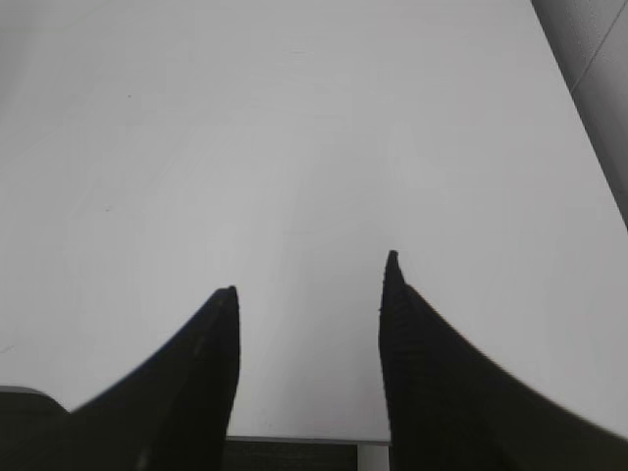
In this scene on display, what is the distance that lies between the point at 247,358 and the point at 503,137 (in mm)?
311

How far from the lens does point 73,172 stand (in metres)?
0.413

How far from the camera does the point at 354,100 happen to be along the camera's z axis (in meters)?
0.478

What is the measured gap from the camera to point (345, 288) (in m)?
0.366

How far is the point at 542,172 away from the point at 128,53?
422mm

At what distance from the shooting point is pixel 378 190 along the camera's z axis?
1.374ft

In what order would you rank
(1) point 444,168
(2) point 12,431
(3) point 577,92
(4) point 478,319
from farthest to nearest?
1. (3) point 577,92
2. (1) point 444,168
3. (4) point 478,319
4. (2) point 12,431

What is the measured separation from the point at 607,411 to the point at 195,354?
1.108 feet

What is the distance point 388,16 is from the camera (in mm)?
556

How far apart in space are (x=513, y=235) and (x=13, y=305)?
386mm

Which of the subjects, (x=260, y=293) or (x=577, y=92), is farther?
(x=577, y=92)

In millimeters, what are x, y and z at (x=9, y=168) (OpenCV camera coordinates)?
(-260, -42, 411)

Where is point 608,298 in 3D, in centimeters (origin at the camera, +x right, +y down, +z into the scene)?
(22.4, 6.2, 37.2)

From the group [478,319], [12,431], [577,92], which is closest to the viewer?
[12,431]

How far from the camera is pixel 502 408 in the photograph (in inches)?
2.78

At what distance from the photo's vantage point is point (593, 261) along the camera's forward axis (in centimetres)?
38.9

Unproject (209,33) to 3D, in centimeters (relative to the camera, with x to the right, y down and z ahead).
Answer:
(-11.5, -19.8, 52.3)

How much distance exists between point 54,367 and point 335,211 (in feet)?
0.762

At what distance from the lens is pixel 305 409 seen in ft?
1.041

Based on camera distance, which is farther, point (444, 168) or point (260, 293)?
point (444, 168)

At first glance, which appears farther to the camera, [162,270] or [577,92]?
[577,92]

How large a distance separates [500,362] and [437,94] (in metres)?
0.270

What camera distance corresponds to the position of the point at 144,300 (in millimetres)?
353
